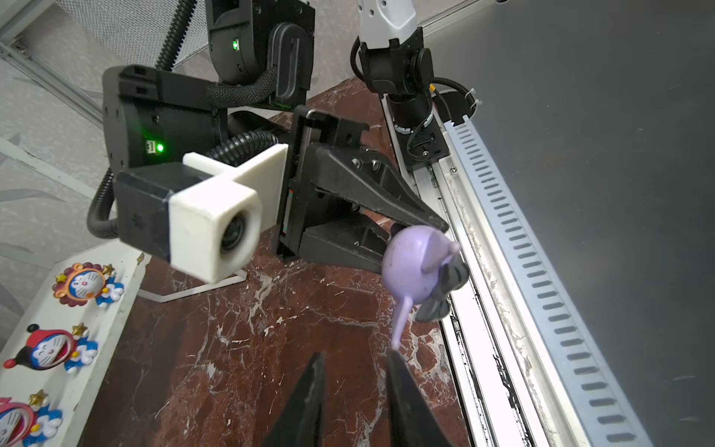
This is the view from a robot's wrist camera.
Left/right offset of the lavender toy with respect to the end effector? Roughly is fine.
right: 3 centimeters

Would you say the end effector should go up or down, in its camera view, to point directly at the lavender toy?
up

camera to the lavender toy distance pls
Roughly is fine.
11 centimeters

